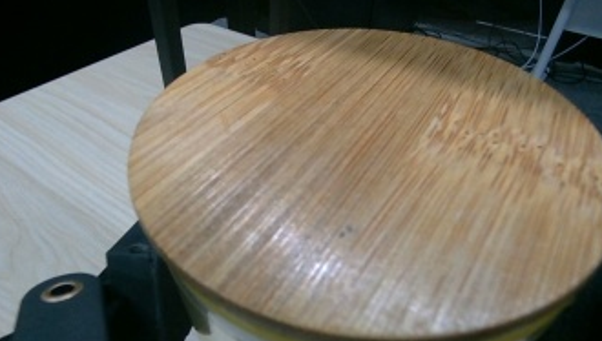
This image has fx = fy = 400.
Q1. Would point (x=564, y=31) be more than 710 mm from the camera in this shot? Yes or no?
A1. Yes.

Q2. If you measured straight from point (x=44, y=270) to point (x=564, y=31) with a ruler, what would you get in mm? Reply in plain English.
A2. Just about 2062 mm.

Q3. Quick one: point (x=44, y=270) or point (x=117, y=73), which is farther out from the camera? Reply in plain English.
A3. Point (x=117, y=73) is the more distant one.

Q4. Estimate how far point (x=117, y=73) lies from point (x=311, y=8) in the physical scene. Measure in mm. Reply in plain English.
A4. It's about 1328 mm.

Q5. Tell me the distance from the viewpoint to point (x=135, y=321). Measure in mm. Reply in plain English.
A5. Close to 74 mm.

